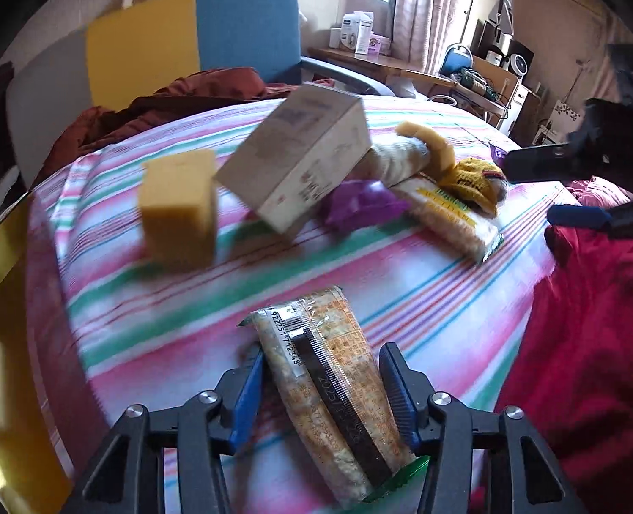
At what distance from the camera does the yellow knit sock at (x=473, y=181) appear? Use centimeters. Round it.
21 cm
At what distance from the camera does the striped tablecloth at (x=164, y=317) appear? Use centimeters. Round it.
14 cm
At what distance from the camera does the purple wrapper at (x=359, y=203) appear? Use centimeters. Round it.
17 cm
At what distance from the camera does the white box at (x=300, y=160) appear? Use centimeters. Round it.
14 cm
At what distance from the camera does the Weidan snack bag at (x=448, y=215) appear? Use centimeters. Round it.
19 cm
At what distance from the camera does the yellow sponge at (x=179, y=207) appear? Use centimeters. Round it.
13 cm
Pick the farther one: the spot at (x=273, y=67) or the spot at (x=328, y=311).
the spot at (x=273, y=67)
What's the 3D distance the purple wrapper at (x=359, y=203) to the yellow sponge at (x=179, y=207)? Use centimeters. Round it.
11 cm
